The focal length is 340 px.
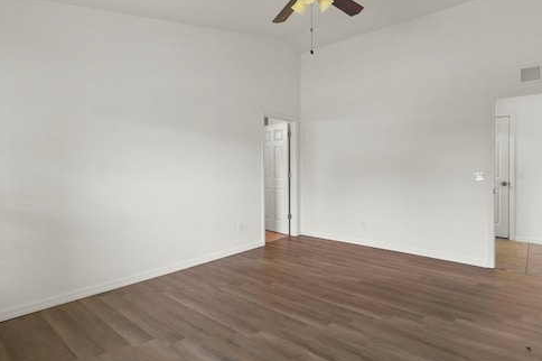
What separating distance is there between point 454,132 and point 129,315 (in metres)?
4.27

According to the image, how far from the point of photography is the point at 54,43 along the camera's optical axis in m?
3.19

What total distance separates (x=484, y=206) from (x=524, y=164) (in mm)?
2069

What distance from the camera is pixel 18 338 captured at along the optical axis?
2.67 metres

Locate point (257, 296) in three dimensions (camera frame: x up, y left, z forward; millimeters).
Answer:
(-1147, 140, 3387)

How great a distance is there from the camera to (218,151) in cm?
465

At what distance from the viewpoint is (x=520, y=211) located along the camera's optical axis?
559 cm

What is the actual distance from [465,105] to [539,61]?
0.83 m

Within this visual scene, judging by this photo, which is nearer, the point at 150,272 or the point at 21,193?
the point at 21,193

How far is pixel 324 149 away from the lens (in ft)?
18.7

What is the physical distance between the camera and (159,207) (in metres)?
4.04

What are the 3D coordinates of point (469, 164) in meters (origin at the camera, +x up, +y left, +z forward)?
(0.21, -2.48, 4.29)

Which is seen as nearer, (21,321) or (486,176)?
(21,321)

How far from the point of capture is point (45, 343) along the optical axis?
258 cm

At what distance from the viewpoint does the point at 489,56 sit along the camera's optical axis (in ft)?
13.3

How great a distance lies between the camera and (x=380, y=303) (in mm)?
3214

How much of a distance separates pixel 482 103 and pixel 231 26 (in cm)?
331

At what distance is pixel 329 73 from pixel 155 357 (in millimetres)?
4710

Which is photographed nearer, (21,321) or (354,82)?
(21,321)

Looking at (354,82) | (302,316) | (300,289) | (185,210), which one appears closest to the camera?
(302,316)

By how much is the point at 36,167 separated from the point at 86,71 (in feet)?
3.54

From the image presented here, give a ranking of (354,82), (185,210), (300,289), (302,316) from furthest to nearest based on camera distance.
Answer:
1. (354,82)
2. (185,210)
3. (300,289)
4. (302,316)

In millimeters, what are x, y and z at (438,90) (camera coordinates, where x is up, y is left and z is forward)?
(1193, -2208, 4495)
